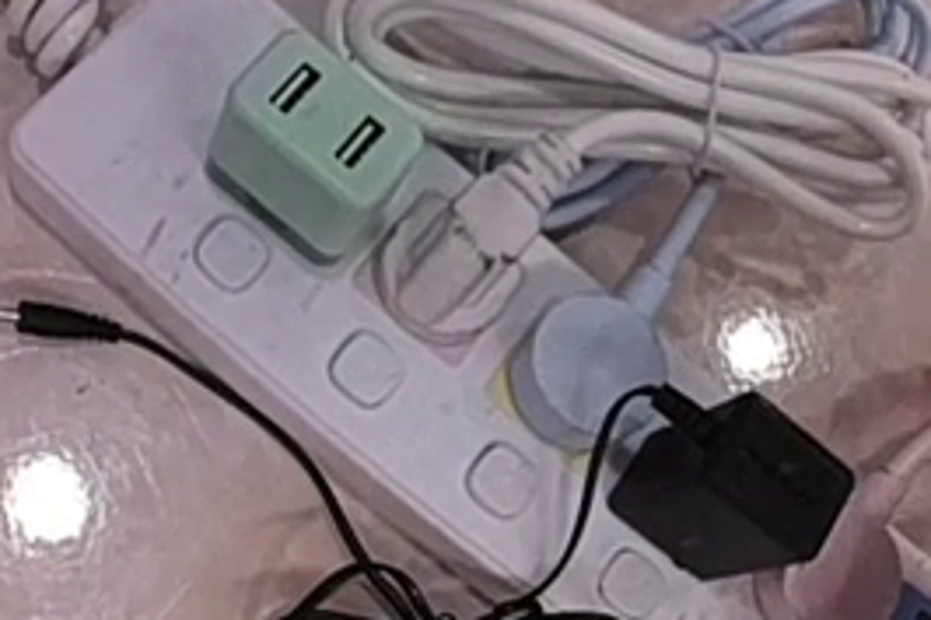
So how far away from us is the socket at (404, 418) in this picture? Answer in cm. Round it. From the viewpoint of this photo, the socket at (404, 418) is 29 centimeters away.
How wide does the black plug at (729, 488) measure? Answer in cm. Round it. To grasp the black plug at (729, 488), the gripper must open about 4 centimeters.
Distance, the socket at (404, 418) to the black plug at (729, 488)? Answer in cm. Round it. The socket at (404, 418) and the black plug at (729, 488) sit about 8 centimeters from each other.
